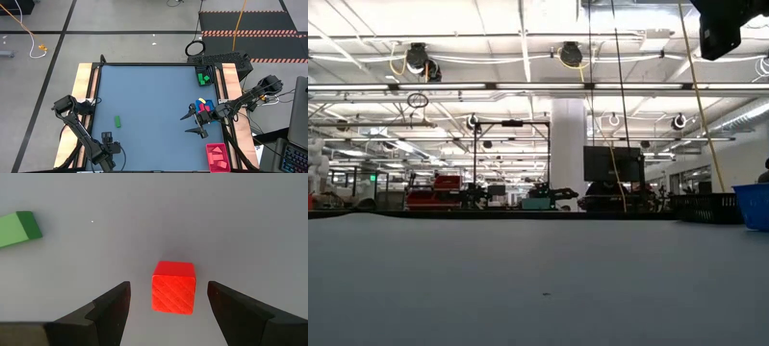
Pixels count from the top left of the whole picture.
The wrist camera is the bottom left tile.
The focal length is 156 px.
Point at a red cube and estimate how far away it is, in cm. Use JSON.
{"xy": [174, 287], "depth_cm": 11.4}
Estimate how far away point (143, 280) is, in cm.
14.5
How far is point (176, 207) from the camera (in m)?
0.122
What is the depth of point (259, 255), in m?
0.125
